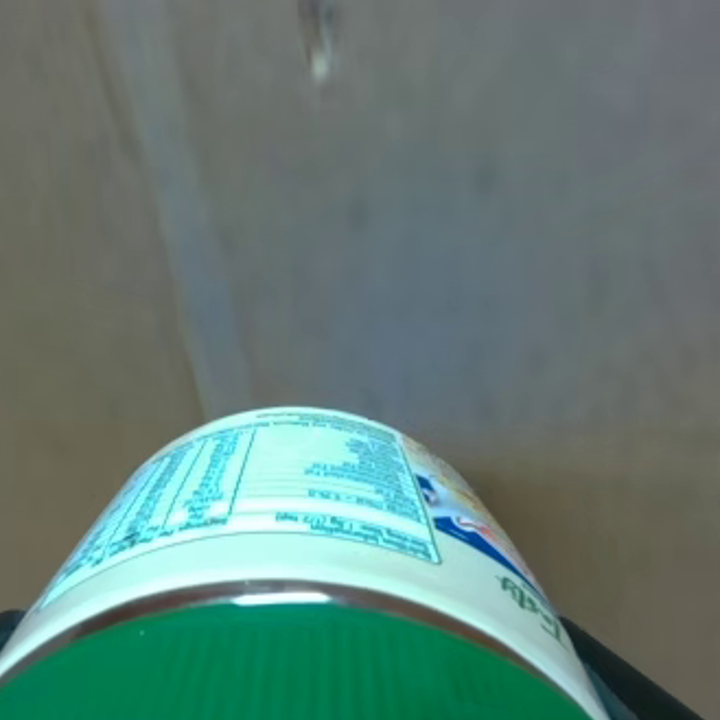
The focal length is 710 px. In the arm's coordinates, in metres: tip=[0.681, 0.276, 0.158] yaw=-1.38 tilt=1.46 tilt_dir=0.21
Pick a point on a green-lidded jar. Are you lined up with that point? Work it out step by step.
Green-lidded jar: pixel (324, 648)
Spot straight below the gripper: (289, 651)
Gap right in the image ≈ 0.008 m
Gap up in the image ≈ -0.021 m
Image right, in the arm's axes = (cos(yaw), sin(yaw)) = (cos(-1.38), sin(-1.38)) = (0.190, -0.982)
Image up, in the arm's axes = (-sin(yaw), cos(yaw)) = (0.982, 0.190)
Move = gap right × image right + gap up × image up = 0.008 × (0.190, -0.982) + (-0.021) × (0.982, 0.190) = (-0.019, -0.012) m
Target = tip + move = (0.681, 0.276) + (-0.019, -0.012) = (0.662, 0.264) m
Length of the move = √((-0.019)² + (-0.012)²) = 0.022 m
Lined up (within 0.02 m)? 0.022 ≥ 0.02, so no
